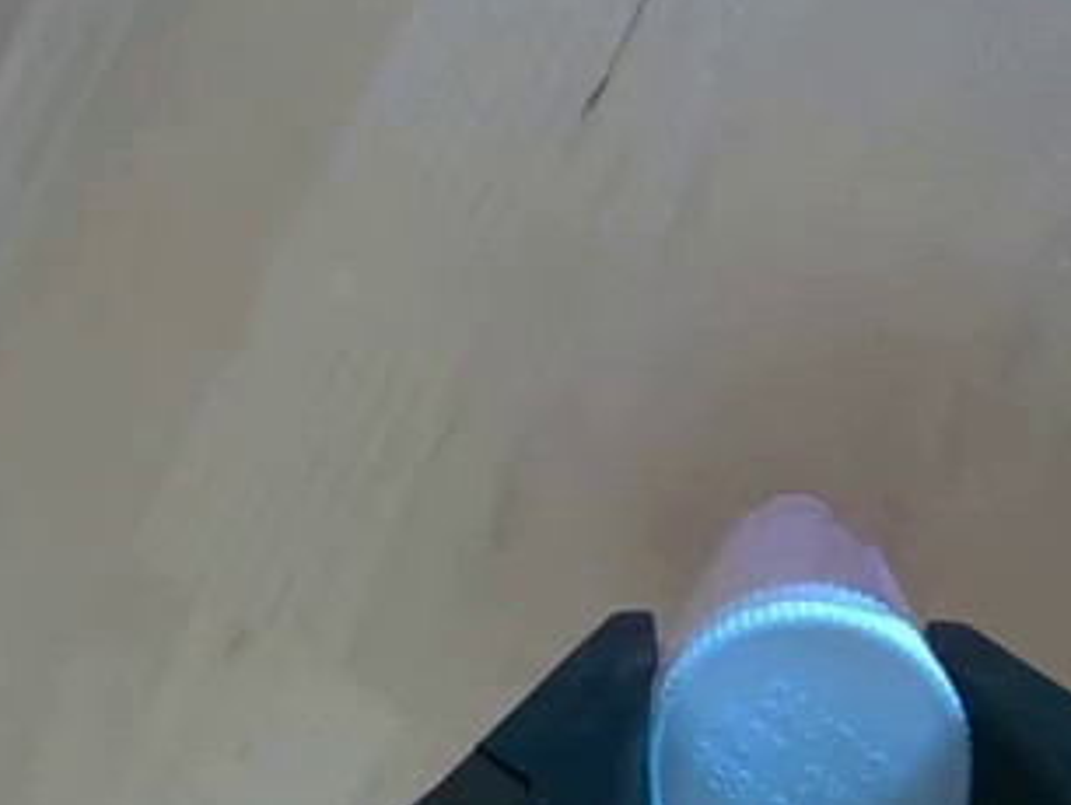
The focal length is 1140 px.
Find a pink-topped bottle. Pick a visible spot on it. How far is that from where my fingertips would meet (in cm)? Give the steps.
Where the fingertips would meet: pixel (808, 685), depth ~ 11.0 cm
Pink-topped bottle: pixel (813, 754), depth ~ 8.8 cm
Forward = object depth - fingertip depth = 8.8 - 11.0 = -2.2 cm
Right of the fingertips ~ -0.2 cm
Down from the fingertips ~ 0.2 cm
Distance = sqrt(forward**2 + right**2 + down**2) = sqrt((-2.2)**2 + (-0.2)**2 + 0.2**2) = 2.2 cm
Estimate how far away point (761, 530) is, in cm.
13.4
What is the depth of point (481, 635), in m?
0.157
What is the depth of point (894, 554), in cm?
15.1
